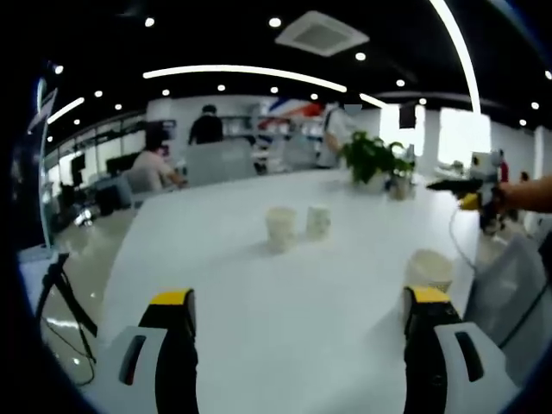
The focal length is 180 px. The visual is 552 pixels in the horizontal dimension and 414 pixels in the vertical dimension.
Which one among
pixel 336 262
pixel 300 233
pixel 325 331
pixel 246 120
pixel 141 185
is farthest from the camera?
pixel 246 120

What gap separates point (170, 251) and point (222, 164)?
0.82 meters

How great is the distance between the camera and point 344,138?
5.150ft

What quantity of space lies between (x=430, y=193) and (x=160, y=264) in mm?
1331

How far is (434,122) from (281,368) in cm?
610.0

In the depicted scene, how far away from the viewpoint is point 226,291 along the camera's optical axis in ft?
0.94

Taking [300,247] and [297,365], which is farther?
[300,247]

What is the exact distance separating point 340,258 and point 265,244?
7.01 inches

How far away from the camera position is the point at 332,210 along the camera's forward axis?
0.64 meters

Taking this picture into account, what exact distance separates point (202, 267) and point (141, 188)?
1998 mm

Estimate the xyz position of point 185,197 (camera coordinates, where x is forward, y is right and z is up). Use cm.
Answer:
(78.8, -53.6, 7.0)

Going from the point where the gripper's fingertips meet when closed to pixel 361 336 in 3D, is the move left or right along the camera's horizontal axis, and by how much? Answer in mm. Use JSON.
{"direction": "right", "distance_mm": 97}

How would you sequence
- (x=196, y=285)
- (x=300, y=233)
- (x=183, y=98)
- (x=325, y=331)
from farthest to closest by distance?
(x=183, y=98)
(x=300, y=233)
(x=196, y=285)
(x=325, y=331)

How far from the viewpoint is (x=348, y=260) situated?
37.3 cm

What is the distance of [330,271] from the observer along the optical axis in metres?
0.34

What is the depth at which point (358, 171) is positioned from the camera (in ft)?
2.74

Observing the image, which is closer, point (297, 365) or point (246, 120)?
point (297, 365)

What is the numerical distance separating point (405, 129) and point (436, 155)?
11.618ft

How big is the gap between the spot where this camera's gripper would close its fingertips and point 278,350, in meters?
0.14

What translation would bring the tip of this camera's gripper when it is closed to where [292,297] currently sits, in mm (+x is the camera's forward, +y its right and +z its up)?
(157, 1, -90)

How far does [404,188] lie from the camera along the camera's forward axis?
0.75 metres

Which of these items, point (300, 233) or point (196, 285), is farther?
point (300, 233)

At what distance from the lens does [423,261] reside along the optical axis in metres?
0.20

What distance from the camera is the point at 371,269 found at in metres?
0.34

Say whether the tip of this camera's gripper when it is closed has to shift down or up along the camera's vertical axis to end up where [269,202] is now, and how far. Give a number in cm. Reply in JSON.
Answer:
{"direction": "up", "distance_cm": 8.9}

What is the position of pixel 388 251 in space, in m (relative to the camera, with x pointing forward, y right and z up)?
(0.395, 0.228, -0.095)

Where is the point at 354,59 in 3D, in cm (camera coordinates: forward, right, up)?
(272.8, 126.8, 321.6)
